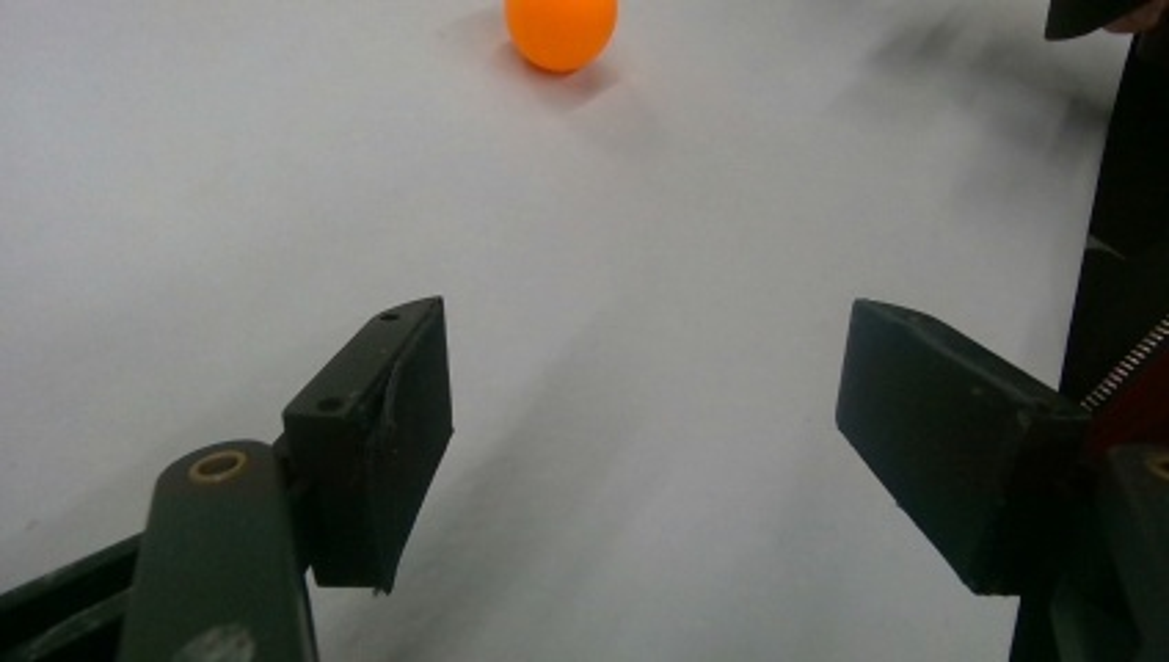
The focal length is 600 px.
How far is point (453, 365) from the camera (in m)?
0.151
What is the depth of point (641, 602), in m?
0.132
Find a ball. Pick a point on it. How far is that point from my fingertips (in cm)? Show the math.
Where the fingertips would meet: at (638, 341), depth: about 11.2 cm
Ball: at (558, 31), depth: about 20.2 cm
Forward = object depth - fingertip depth = 20.2 - 11.2 = 9.0 cm
Right of the fingertips: about -1.9 cm
Down from the fingertips: about -10.4 cm
Straight-line distance = sqrt(forward^2 + right^2 + down^2) = sqrt(9.0^2 + (-1.9)^2 + (-10.4)^2) = 13.9 cm
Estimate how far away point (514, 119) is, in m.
0.205
